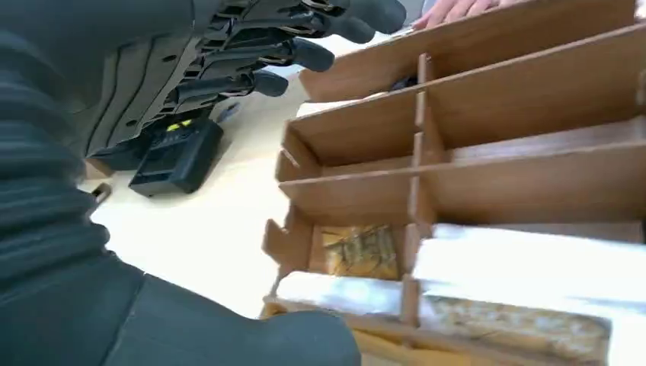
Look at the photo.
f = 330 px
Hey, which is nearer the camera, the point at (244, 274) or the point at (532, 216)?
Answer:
the point at (532, 216)
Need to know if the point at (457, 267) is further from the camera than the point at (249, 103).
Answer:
no
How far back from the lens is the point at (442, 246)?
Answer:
172 millimeters
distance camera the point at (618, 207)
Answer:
153 millimeters
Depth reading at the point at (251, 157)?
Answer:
519 millimeters
